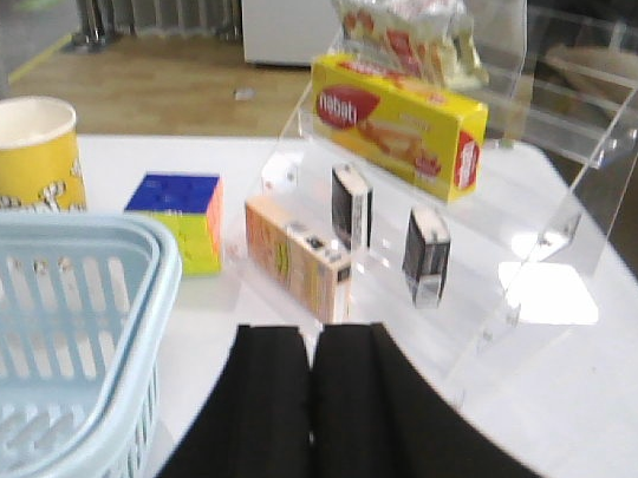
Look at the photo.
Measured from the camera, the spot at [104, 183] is 82.1 cm away.
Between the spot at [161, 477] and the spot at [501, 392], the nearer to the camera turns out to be the spot at [161, 477].
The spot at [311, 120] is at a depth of 62.7 cm.
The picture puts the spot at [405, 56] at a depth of 53.7 cm.
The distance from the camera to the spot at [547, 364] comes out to 56.8 cm.
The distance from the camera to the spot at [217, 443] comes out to 8.1 cm.
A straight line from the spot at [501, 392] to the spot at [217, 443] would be 50.5 cm long.
